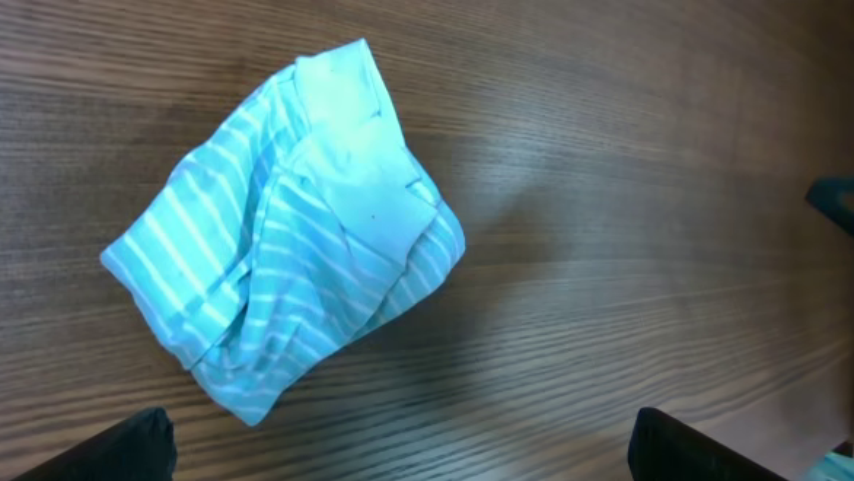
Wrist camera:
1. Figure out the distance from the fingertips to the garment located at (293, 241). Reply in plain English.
Something like 12.0cm.
